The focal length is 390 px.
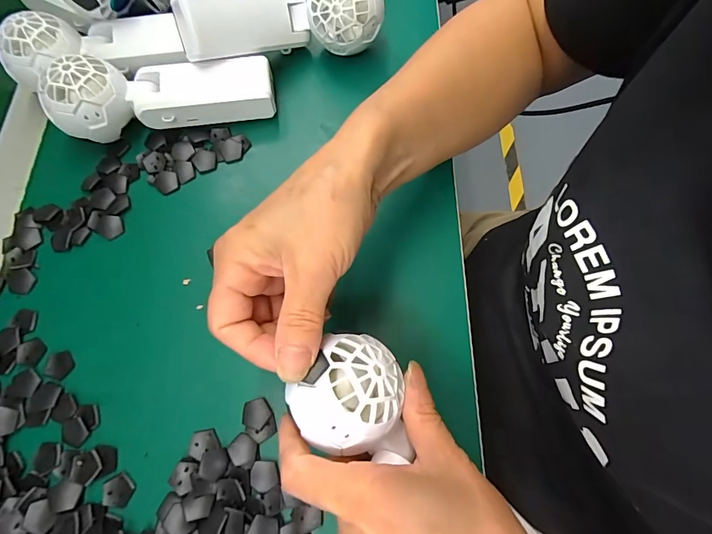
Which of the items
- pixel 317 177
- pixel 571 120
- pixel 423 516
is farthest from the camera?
pixel 571 120

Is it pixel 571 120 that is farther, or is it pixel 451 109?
pixel 571 120

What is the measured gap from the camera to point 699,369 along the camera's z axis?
0.458 feet

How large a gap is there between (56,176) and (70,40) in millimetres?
109

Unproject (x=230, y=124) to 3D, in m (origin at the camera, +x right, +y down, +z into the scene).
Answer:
(-0.105, -0.120, 0.328)

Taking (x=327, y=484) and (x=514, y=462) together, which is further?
(x=514, y=462)

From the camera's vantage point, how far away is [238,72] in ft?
1.024

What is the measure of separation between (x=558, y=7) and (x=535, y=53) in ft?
0.089

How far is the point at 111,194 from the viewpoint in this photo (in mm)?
308

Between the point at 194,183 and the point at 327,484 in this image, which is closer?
the point at 327,484

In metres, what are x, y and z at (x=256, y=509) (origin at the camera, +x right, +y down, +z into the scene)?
(-0.059, 0.145, 0.233)

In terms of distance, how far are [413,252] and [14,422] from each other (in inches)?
11.37

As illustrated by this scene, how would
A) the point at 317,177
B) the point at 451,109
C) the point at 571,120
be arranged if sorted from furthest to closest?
the point at 571,120 > the point at 451,109 > the point at 317,177

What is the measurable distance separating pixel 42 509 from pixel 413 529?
231 millimetres

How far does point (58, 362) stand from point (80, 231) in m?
0.099

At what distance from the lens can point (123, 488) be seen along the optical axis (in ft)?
0.795

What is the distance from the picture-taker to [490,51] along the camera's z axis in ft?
0.831

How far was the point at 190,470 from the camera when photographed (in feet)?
0.786

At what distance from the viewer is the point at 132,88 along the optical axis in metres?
0.307

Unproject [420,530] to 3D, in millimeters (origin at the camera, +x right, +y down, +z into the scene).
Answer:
(26, 105, 156)

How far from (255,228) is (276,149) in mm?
165

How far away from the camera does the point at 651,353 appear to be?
0.502 ft

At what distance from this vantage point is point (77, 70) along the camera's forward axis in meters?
0.283
